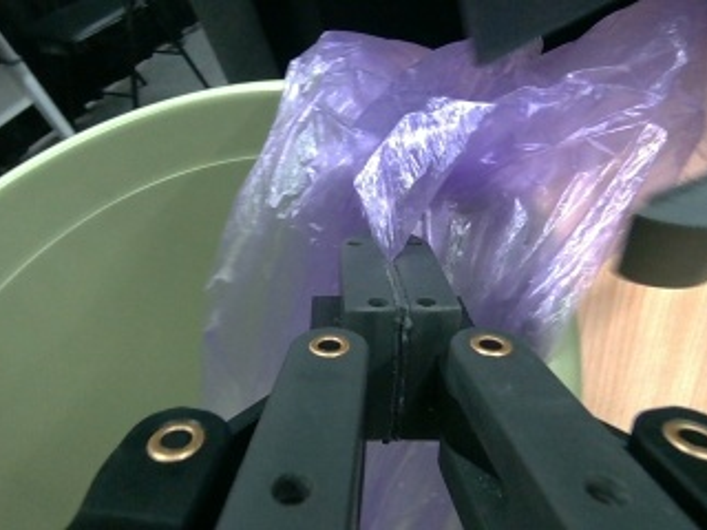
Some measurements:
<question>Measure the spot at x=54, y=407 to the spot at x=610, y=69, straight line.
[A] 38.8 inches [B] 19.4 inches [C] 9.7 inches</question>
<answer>[C]</answer>
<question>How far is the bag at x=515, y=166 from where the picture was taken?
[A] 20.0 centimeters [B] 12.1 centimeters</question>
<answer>[B]</answer>
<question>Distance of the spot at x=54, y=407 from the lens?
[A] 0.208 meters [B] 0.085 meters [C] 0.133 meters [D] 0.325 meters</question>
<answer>[A]</answer>
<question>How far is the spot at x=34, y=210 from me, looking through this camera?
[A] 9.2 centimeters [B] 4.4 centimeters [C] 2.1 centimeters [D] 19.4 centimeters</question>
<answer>[D]</answer>
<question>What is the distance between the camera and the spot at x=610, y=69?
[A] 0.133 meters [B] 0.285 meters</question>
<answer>[A]</answer>
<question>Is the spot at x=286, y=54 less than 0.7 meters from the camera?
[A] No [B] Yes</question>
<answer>[A]</answer>
